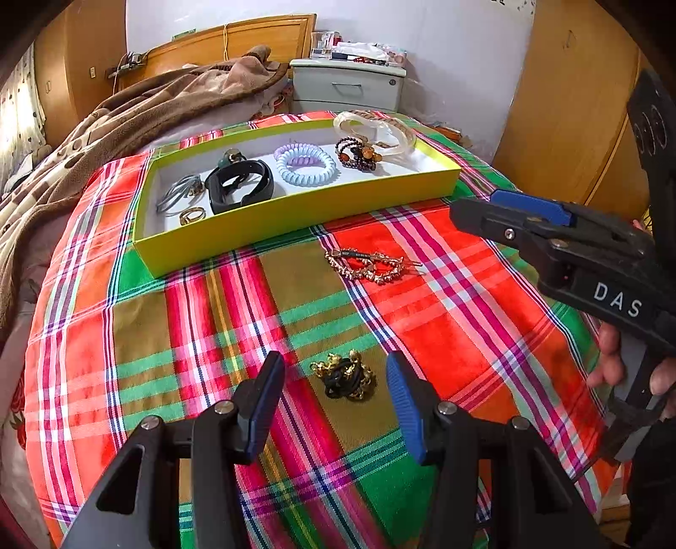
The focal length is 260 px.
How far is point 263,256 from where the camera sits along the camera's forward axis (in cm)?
16.3

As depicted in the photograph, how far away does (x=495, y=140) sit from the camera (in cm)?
104.6

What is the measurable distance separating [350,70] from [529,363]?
3.117ft

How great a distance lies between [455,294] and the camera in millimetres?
160

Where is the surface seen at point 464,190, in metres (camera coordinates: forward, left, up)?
(0.242, -0.141, 0.109)

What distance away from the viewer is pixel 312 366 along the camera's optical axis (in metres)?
0.125

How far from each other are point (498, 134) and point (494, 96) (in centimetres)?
22.2

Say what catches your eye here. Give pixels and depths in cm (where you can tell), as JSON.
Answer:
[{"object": "gold chain clip", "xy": [366, 264]}, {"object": "yellow tray", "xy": [296, 213], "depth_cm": 16.8}, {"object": "black band", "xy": [239, 186]}, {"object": "blue coil tie", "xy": [309, 169]}]

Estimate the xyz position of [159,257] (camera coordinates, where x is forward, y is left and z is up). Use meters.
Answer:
(0.139, 0.112, 0.021)

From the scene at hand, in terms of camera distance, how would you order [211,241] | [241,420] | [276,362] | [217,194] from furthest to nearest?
1. [217,194]
2. [211,241]
3. [276,362]
4. [241,420]

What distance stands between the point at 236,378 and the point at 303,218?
0.113 meters

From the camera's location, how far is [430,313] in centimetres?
15.0

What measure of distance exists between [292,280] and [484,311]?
128mm

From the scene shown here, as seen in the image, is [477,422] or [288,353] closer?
[477,422]

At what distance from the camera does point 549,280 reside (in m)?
0.066

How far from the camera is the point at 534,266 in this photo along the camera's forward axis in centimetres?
7.9

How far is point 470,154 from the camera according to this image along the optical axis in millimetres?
323

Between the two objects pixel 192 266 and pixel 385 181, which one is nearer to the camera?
pixel 192 266
